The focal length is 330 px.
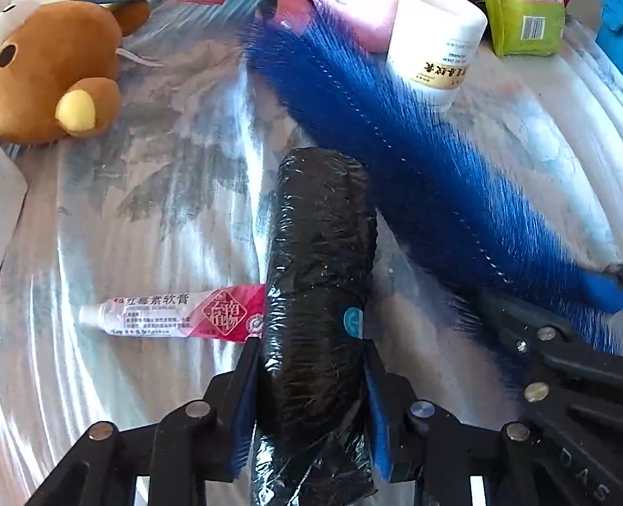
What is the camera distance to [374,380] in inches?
3.76

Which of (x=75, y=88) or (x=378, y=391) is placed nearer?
(x=378, y=391)

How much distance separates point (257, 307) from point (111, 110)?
0.506ft

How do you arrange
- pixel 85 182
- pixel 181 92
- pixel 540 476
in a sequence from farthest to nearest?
1. pixel 181 92
2. pixel 85 182
3. pixel 540 476

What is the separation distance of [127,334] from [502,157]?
244mm

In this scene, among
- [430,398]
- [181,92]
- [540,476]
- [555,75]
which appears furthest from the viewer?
[555,75]

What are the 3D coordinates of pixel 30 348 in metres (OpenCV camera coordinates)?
(-0.156, 0.052, 0.125)

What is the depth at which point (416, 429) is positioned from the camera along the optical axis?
0.073 meters

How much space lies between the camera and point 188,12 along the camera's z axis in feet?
0.839

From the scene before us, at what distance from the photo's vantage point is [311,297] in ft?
0.354

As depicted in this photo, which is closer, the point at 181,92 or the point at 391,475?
the point at 391,475

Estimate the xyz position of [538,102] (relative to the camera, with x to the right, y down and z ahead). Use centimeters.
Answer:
(20.6, -13.8, 21.9)

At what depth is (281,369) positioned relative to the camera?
0.326 feet

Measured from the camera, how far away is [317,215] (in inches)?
4.75

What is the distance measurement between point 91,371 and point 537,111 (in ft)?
1.195

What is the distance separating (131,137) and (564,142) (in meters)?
0.332

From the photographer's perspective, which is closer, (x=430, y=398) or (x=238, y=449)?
(x=238, y=449)

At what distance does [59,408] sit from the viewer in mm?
115

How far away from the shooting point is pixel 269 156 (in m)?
0.176

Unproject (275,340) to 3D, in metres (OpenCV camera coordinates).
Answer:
(-0.012, 0.029, 0.104)

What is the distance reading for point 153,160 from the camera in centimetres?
17.5

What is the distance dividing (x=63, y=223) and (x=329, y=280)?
166mm

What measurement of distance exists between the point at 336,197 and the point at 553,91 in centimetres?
29.7
